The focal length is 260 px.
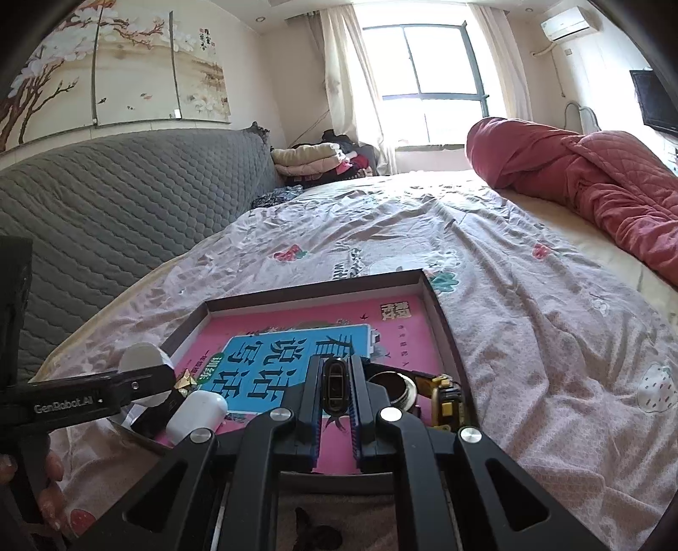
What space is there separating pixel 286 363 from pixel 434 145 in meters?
2.96

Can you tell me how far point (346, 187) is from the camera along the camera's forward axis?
4.460 ft

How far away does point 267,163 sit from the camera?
5.194 ft

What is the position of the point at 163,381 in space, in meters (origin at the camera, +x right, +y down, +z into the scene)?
(-0.119, 0.058, 0.143)

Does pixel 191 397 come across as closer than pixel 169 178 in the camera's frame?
Yes

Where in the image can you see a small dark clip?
(313, 534)

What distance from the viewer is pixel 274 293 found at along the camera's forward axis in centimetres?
32.7

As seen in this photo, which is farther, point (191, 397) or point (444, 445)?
point (191, 397)

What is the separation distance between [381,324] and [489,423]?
0.487ft

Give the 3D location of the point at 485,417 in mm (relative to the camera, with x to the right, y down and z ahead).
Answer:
(102, 83, 143)

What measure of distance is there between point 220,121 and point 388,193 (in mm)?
1430

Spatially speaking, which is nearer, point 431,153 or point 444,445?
point 444,445

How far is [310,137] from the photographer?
242.1 cm

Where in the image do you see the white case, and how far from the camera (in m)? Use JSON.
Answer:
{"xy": [196, 413], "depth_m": 0.170}

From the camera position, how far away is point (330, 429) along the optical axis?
16.6 cm

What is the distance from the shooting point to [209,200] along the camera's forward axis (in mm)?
1032

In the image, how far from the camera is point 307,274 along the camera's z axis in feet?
1.44

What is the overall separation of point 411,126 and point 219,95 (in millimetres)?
2407

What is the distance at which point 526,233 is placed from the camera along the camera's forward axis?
0.40 m

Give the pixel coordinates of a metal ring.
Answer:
(396,388)

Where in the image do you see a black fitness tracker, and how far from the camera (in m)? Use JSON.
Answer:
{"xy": [334, 388], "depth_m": 0.103}
